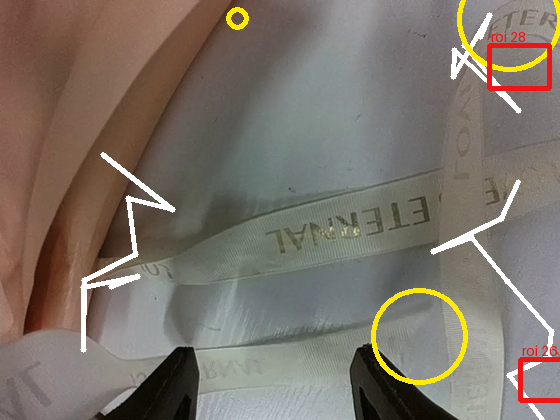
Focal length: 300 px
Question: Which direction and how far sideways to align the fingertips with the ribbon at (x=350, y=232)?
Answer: Approximately 2.6 cm to the right.

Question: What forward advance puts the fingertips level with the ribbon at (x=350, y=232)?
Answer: That'd be 3.1 cm.

